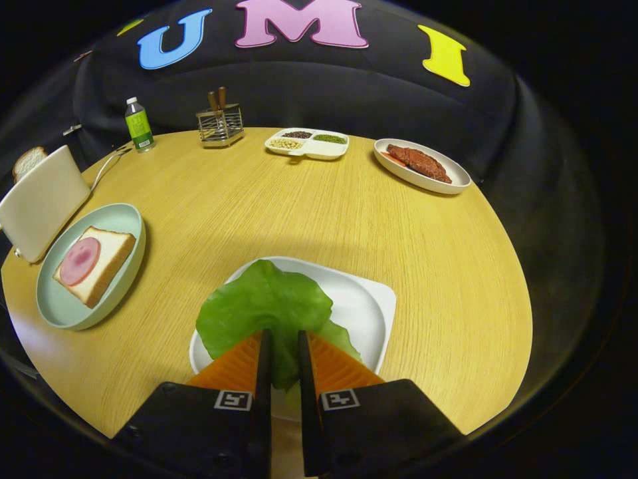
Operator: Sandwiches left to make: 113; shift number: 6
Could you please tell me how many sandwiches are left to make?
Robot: There are 113 sandwiches left to make.
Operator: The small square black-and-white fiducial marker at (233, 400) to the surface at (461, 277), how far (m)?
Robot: About 0.246 m
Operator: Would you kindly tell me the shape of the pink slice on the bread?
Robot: Round
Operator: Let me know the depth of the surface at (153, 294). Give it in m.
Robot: About 0.160 m
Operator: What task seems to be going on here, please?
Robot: Making a sandwich
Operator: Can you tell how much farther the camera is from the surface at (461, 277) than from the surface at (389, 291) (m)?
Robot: About 0.036 m
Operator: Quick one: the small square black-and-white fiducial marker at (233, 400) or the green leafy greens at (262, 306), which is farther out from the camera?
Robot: The green leafy greens
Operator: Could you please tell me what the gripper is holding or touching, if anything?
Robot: The gripper is touching a green lettuce leaf.
